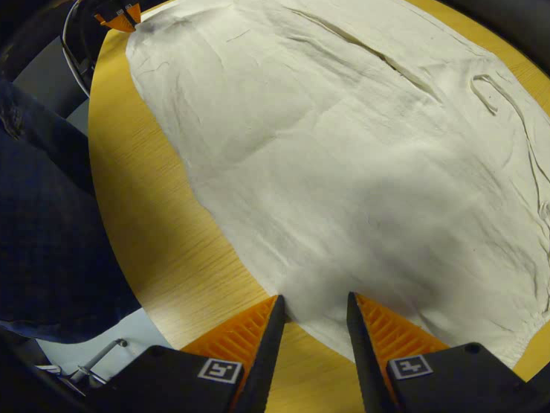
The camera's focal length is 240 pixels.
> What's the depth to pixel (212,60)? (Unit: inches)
7.6
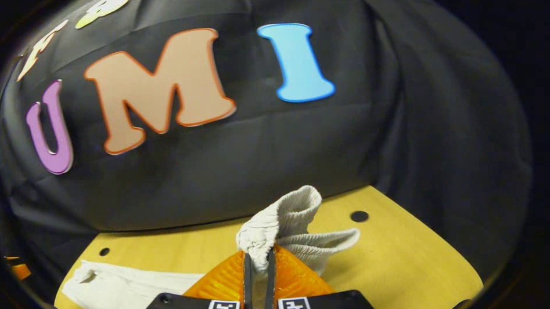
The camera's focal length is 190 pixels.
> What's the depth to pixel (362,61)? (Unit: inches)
18.3
